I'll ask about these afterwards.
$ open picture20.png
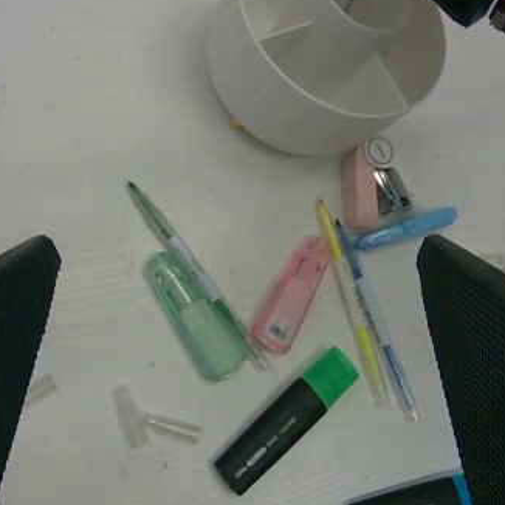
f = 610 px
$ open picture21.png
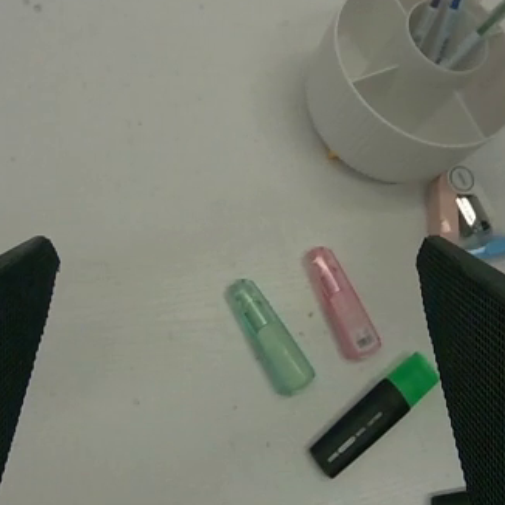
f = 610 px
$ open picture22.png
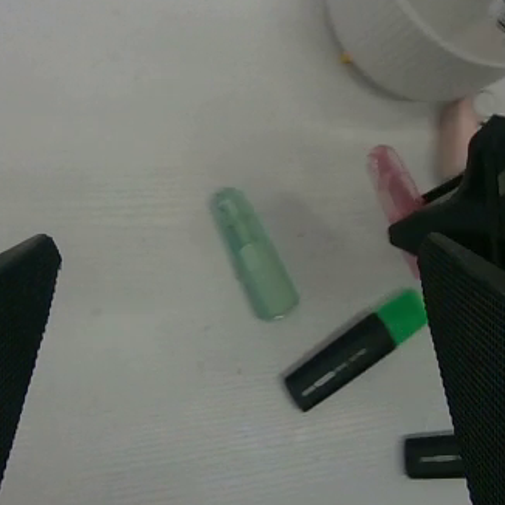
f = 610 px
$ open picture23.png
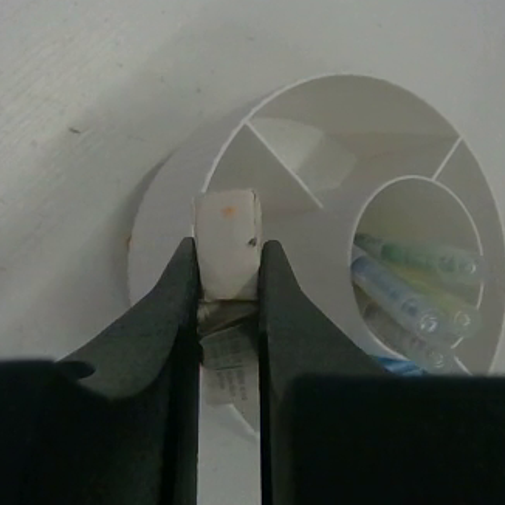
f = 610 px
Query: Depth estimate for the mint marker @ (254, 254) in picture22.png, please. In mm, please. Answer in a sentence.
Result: It's about 369 millimetres away.
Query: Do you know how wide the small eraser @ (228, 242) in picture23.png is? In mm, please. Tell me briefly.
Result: The small eraser @ (228, 242) in picture23.png: about 13 millimetres.
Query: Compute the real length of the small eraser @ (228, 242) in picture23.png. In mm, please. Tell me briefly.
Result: Around 23 millimetres long.
